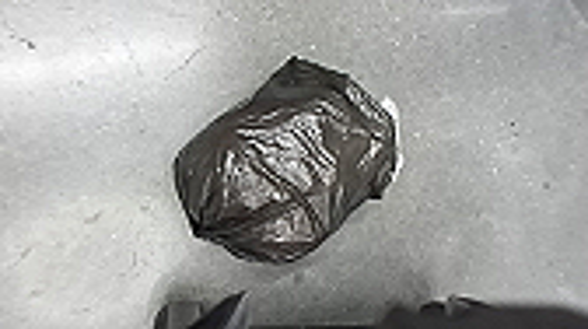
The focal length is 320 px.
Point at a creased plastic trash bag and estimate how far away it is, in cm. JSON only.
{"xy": [271, 166], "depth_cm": 42.4}
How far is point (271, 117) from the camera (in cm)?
43.9
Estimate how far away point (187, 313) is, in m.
0.506
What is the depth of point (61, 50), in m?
0.540
